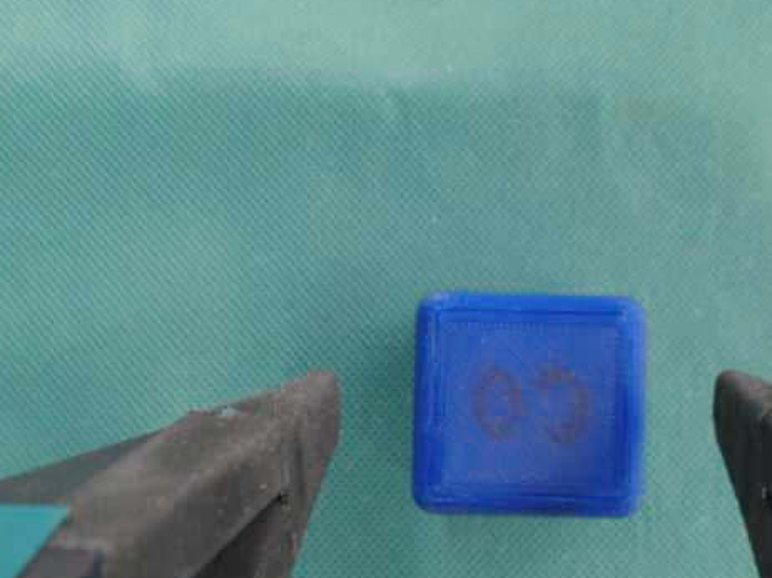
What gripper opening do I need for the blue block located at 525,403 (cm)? approx. 3.9 centimeters
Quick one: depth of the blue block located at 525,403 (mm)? approx. 178 millimeters
